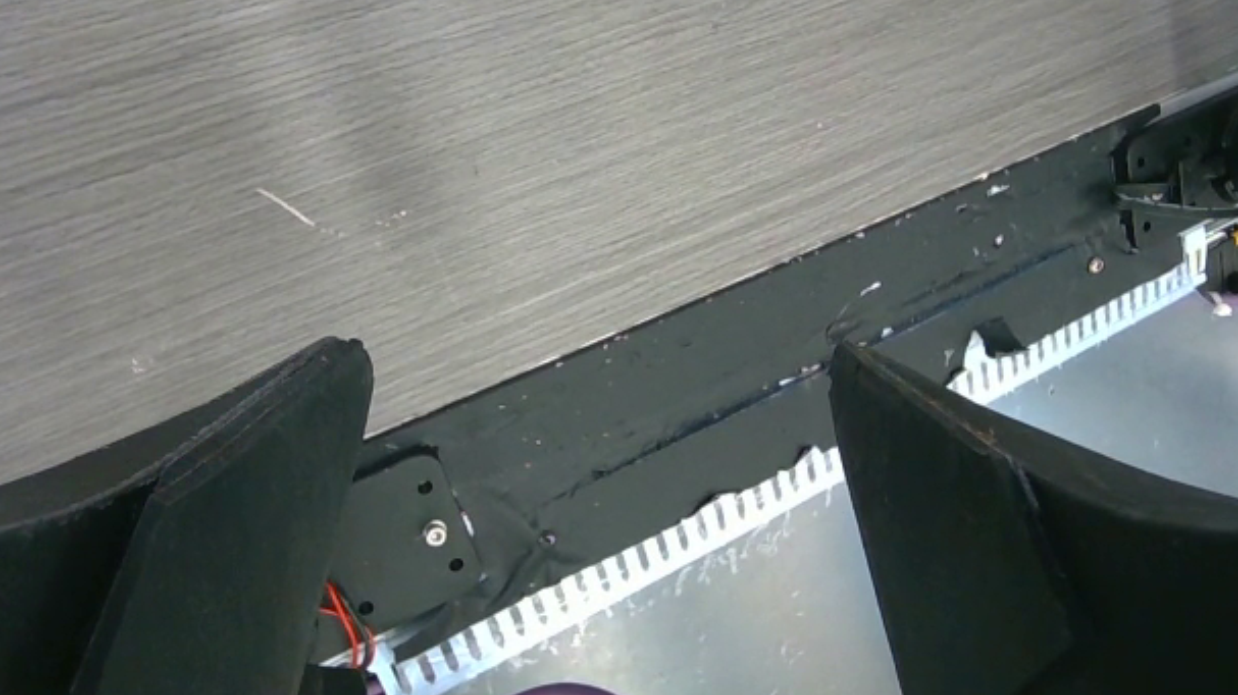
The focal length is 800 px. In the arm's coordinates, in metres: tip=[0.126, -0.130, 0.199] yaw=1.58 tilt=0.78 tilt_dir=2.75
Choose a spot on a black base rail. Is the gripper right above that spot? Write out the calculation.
Black base rail: pixel (778, 369)
Where the gripper would land: (432, 222)
Error right in the picture ≈ 0.167 m
Error up in the picture ≈ -0.082 m
Picture right, in the arm's axes = (cos(yaw), sin(yaw)) = (cos(1.58), sin(1.58)) = (-0.009, 1.000)
Picture up, in the arm's axes = (-sin(yaw), cos(yaw)) = (-1.000, -0.009)
Move = error right × picture right + error up × picture up = 0.167 × (-0.009, 1.000) + (-0.082) × (-1.000, -0.009) = (0.080, 0.168) m
Goal = tip + move = (0.126, -0.130) + (0.080, 0.168) = (0.206, 0.038) m
Distance to move = √(0.080² + 0.168²) = 0.186 m
Lined up (within 0.02 m)? 0.186 ≥ 0.02, so no
